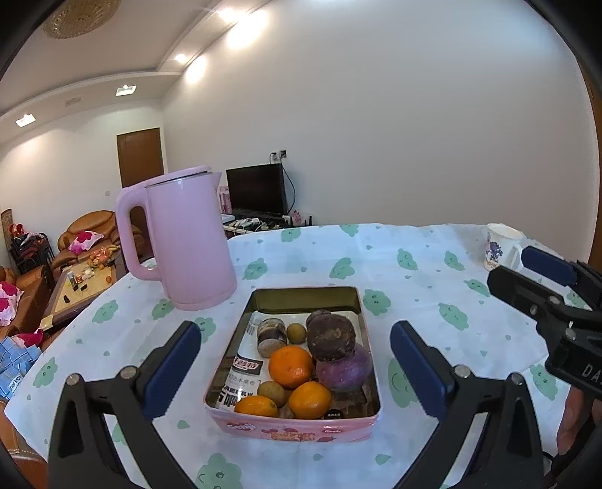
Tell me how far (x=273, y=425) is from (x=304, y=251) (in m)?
0.37

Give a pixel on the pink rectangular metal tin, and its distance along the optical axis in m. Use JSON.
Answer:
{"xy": [293, 427], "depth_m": 0.143}

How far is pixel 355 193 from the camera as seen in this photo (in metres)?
1.55

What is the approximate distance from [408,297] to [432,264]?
0.507ft

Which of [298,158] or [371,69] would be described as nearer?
[371,69]

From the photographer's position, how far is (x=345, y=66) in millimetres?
1178

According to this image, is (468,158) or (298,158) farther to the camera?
(298,158)

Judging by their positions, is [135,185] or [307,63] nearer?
[135,185]

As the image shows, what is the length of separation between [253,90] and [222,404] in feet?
7.80

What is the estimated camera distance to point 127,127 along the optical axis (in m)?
2.80

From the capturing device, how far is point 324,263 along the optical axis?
0.47 metres

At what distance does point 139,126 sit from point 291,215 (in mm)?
3636

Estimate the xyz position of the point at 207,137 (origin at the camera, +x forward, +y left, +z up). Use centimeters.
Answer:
(246.1, 109.4, 150.6)

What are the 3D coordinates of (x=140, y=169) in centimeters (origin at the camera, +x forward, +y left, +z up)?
(324.2, 278.3, 158.4)

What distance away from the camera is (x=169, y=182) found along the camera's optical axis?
11.36 inches

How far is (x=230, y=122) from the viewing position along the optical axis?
6.942ft

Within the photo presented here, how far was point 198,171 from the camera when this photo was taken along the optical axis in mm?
310

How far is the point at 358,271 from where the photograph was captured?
1.442 feet
